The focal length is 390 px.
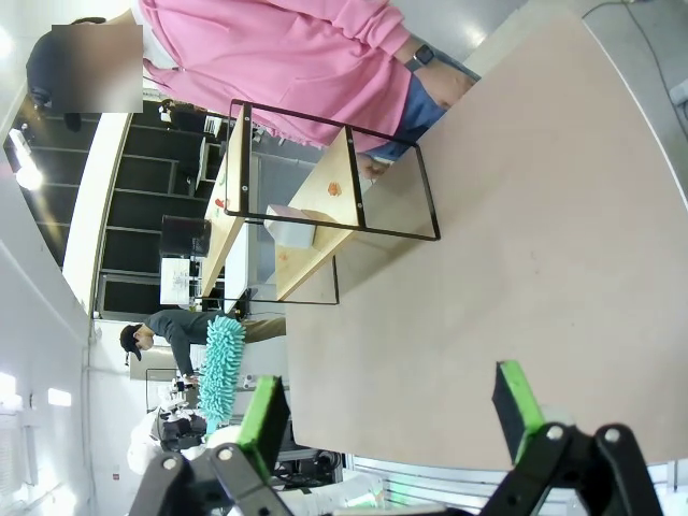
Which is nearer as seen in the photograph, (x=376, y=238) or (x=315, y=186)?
(x=315, y=186)

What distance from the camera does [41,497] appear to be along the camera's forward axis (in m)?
2.28

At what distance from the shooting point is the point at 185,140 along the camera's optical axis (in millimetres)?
4561

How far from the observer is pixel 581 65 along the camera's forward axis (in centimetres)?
38.8

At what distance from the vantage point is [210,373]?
87.5 cm

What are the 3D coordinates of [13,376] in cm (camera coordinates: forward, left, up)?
(223.3, 253.6, -84.0)

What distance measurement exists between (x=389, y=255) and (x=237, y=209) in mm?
386

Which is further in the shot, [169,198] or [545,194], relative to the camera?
[169,198]

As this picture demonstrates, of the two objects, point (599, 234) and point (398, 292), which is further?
point (398, 292)

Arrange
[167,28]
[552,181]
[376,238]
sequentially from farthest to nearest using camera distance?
[376,238] → [167,28] → [552,181]

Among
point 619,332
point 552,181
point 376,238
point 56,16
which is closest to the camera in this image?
point 619,332

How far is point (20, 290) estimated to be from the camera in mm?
2424

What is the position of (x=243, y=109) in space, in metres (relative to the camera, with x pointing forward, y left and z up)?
(0.541, 0.139, 0.239)

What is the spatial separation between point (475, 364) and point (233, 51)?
65.2 centimetres

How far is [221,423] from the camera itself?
0.86 meters

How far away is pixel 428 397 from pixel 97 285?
14.072ft

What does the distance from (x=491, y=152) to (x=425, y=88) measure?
24.6 cm

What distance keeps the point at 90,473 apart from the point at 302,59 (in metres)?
4.65

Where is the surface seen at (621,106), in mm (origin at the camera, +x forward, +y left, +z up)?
(342, -332, 189)

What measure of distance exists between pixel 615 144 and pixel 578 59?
0.14 meters

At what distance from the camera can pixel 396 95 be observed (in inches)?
27.58

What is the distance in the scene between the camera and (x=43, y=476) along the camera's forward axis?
2.41m

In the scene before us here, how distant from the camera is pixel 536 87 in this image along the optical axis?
0.46 metres
